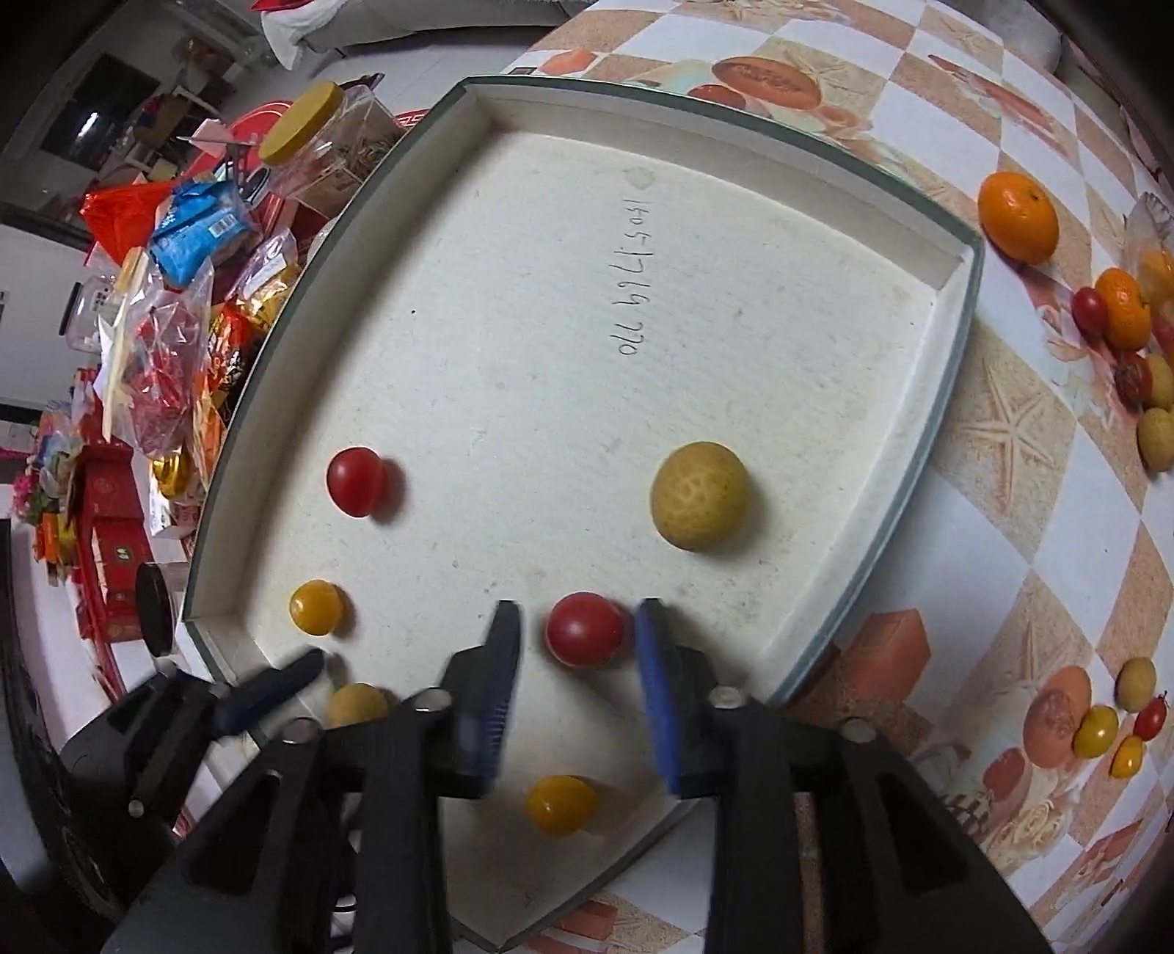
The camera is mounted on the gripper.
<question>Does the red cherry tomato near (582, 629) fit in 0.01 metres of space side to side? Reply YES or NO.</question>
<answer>NO</answer>
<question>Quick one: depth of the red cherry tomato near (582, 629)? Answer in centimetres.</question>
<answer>11.7 centimetres</answer>
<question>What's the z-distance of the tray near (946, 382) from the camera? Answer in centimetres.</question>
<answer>8.3 centimetres</answer>
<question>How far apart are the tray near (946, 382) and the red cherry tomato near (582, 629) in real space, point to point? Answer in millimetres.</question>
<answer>118 millimetres</answer>
